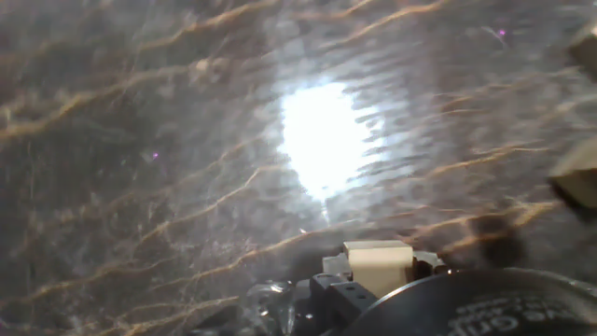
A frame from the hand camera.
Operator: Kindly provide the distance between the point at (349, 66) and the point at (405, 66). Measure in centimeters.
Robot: Somewhere around 3.5 cm.
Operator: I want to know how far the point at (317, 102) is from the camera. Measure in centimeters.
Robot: 26.5 cm or so.
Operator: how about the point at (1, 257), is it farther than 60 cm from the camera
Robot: no
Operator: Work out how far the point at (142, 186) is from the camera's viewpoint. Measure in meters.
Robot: 0.266 m or so.
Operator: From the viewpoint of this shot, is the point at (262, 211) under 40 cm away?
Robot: yes
